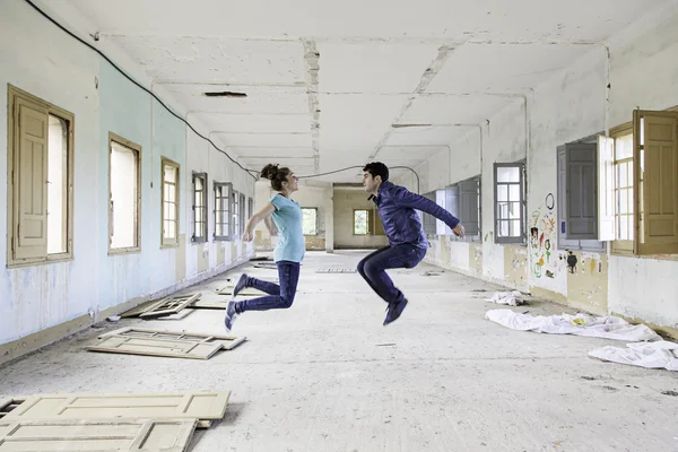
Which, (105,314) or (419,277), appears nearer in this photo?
(105,314)

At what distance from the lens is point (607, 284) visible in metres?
5.19

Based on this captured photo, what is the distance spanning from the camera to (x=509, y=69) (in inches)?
240

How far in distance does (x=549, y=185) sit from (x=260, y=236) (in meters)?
16.8

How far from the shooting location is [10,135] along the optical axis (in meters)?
3.51

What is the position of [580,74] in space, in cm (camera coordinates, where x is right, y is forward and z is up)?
(281, 571, 177)

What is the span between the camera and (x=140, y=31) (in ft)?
16.3

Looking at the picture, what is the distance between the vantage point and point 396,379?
10.3 feet

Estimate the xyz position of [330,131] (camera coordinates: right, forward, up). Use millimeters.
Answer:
(-174, 10055, 1934)

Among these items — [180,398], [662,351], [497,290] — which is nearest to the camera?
[180,398]

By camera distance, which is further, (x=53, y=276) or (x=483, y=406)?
(x=53, y=276)

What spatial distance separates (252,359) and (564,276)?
4.28m

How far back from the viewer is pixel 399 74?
6316 mm

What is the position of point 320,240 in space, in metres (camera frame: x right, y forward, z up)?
(-0.84, 22.02, -0.63)

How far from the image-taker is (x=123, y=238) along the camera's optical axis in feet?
20.1

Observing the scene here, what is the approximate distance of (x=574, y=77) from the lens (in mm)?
5836

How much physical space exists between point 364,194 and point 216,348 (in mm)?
19573

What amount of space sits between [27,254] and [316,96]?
4.71 metres

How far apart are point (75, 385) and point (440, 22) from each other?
168 inches

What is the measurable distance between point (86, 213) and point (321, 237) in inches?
681

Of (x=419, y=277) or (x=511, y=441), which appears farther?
(x=419, y=277)

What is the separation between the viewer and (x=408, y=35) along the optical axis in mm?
5035

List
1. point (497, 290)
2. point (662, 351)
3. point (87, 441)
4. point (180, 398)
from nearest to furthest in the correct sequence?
1. point (87, 441)
2. point (180, 398)
3. point (662, 351)
4. point (497, 290)
